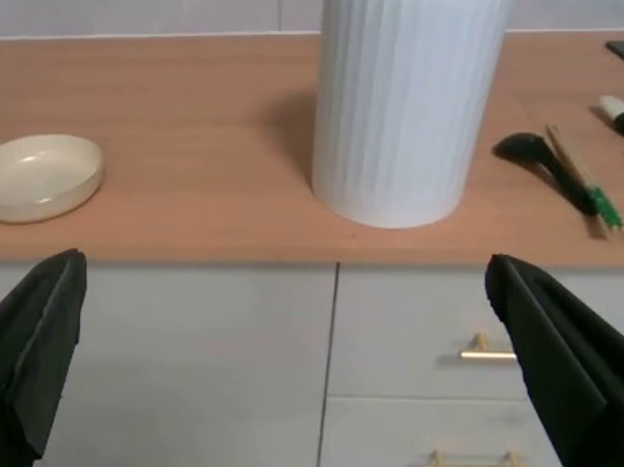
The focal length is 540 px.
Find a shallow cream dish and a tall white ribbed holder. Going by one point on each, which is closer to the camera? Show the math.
Shallow cream dish: at (33, 175), depth ≈ 53.3 cm
Tall white ribbed holder: at (407, 95), depth ≈ 38.1 cm
Compare the depths: 38.1 < 53.3
Closer to the camera: tall white ribbed holder
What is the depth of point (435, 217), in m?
0.455
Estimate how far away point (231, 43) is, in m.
0.831
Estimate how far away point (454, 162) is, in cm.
42.5
